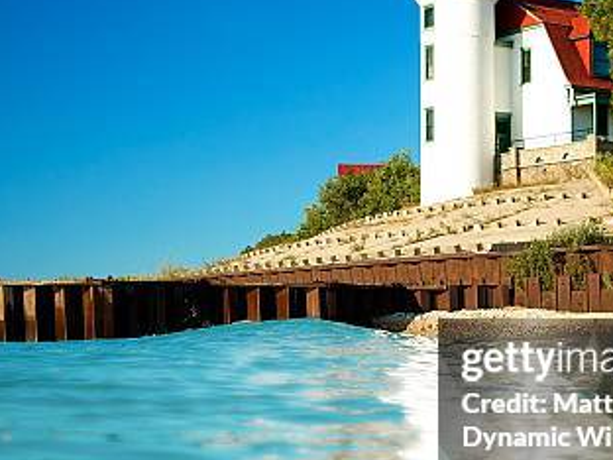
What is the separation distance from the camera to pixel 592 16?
139 feet

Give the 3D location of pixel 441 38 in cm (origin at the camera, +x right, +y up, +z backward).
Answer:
(664, 944, -5311)

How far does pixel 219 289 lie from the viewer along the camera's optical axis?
2116 cm

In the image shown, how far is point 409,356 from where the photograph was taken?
13651mm

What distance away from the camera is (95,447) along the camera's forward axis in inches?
226

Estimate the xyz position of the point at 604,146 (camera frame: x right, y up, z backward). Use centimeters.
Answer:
(1360, 381, -4888)

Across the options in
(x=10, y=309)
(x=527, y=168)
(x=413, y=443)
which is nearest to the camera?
(x=413, y=443)

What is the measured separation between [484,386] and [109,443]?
4.47m

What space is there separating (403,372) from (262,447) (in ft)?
17.9

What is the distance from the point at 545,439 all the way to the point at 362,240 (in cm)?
3898

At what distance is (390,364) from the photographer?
12145 mm

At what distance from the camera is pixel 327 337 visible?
1758 centimetres

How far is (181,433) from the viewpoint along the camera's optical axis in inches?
251

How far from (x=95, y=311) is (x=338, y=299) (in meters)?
6.11

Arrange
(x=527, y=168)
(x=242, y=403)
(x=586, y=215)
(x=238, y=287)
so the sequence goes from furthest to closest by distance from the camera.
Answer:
(x=527, y=168) > (x=586, y=215) > (x=238, y=287) > (x=242, y=403)

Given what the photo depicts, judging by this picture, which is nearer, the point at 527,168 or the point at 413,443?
the point at 413,443

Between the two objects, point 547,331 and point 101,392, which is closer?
point 101,392

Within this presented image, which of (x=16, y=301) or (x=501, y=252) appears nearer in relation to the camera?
(x=16, y=301)

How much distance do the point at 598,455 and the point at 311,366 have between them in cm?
647

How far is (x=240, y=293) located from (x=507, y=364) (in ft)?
32.7

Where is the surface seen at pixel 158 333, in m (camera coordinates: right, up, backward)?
(-2.70, -1.88, -19.56)

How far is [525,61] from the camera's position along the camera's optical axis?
53730 mm

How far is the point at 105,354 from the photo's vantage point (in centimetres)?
1418
